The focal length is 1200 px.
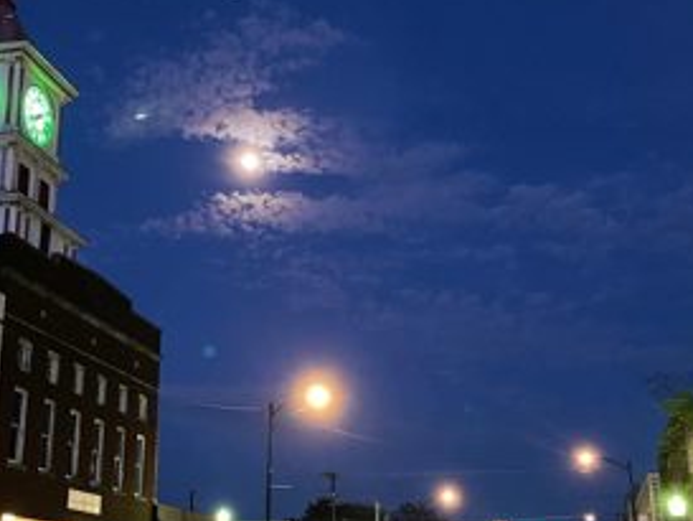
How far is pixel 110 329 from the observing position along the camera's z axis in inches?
1781

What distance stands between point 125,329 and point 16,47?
15734 millimetres

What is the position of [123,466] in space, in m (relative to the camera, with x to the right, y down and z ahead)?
(-8.64, 7.96, 45.87)

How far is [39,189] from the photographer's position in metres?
57.2

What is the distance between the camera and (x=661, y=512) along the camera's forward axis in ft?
201

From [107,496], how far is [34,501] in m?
6.45

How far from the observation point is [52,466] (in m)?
39.3

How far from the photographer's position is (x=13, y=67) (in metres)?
54.3

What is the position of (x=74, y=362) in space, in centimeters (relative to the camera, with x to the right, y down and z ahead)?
(-958, 359, 4174)

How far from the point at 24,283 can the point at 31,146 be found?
62.7ft

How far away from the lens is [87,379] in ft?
141

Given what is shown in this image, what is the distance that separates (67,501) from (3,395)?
5.92 metres

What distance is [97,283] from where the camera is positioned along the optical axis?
147ft

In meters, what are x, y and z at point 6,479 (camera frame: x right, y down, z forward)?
(-10.34, 6.65, 35.79)

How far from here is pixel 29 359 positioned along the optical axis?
38.2 meters

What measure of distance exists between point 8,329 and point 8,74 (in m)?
21.6

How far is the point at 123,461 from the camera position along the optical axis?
4584cm

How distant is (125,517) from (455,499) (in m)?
25.6
